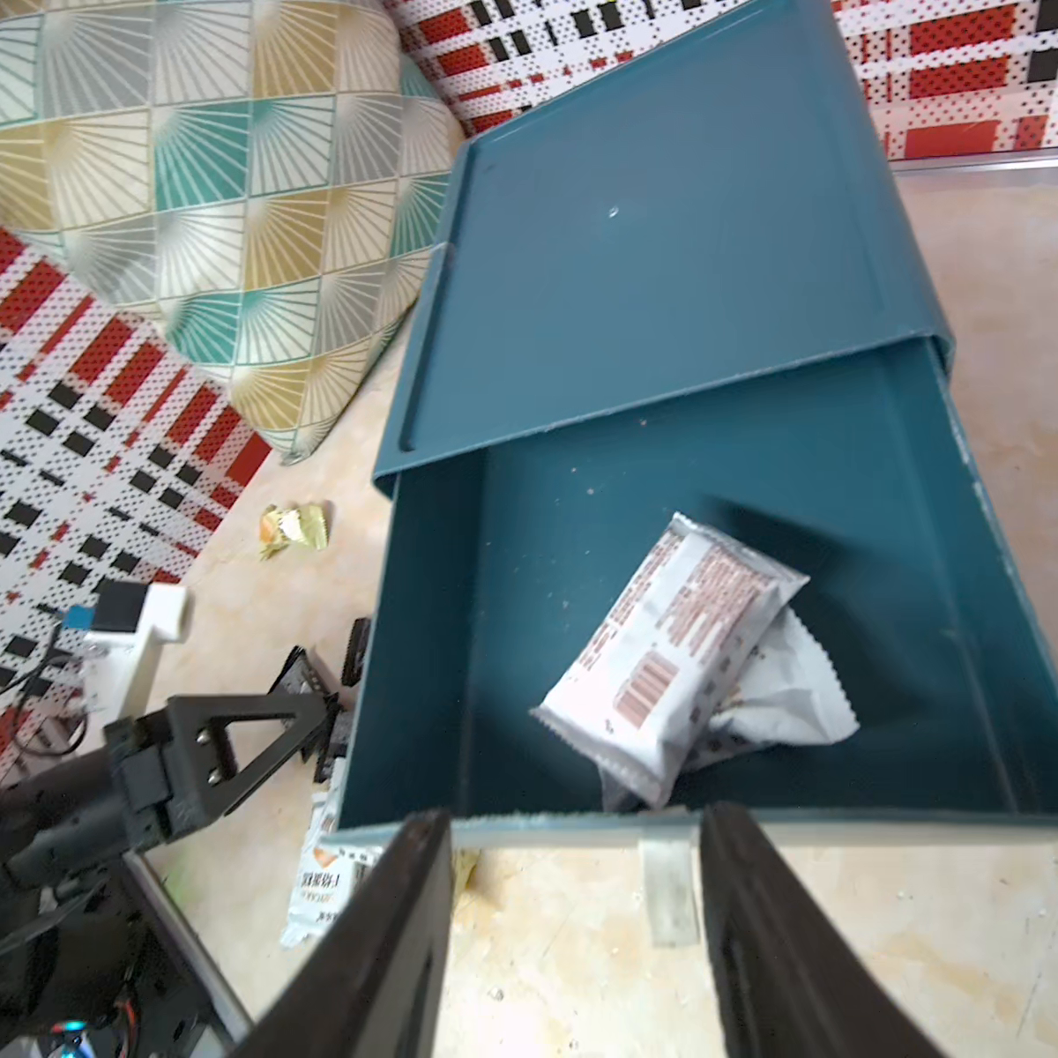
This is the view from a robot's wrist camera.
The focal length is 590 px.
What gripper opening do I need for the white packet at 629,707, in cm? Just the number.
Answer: 4.3
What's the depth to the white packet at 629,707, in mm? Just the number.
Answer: 178
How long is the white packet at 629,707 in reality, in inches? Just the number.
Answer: 3.0
